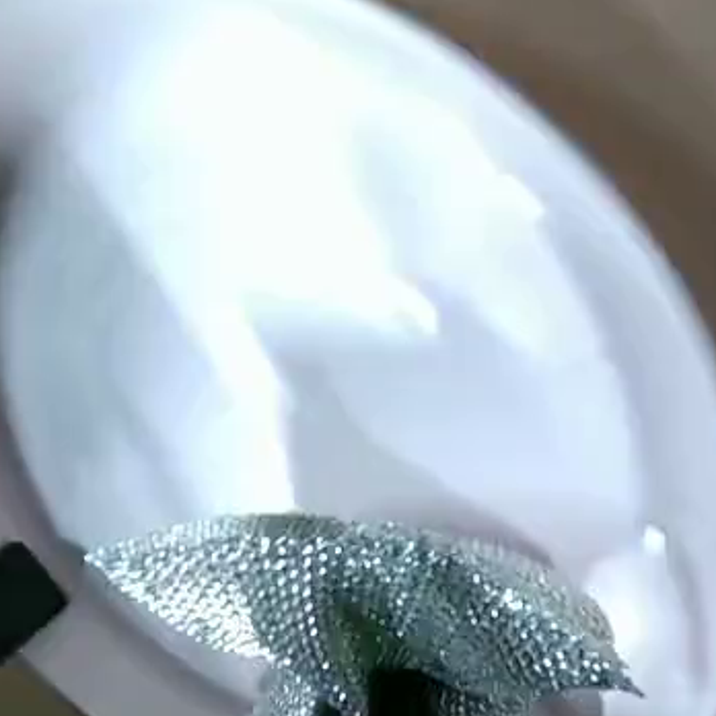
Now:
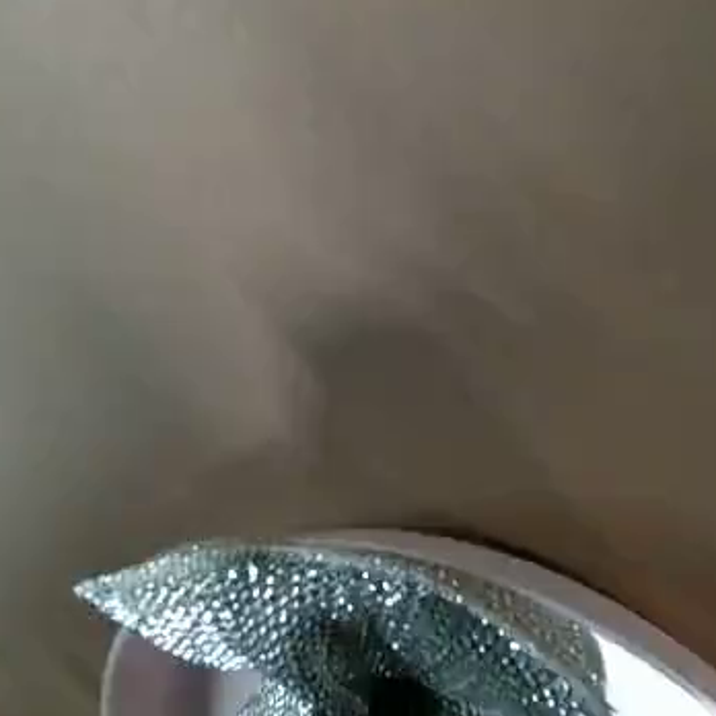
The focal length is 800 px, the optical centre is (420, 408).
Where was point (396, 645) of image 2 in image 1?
moved
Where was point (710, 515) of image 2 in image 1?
out of view
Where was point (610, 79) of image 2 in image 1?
out of view
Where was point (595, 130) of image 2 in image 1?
out of view
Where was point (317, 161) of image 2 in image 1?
out of view
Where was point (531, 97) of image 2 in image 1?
out of view
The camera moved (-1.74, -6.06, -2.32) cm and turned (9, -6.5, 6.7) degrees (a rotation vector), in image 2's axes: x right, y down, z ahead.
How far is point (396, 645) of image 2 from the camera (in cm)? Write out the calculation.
In image 1: it moved, so can't triangulate
Estimated depth ≈ 13.4 cm
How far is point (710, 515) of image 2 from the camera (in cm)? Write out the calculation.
In image 1: out of view, so can't triangulate
Estimated depth ≈ 12.8 cm
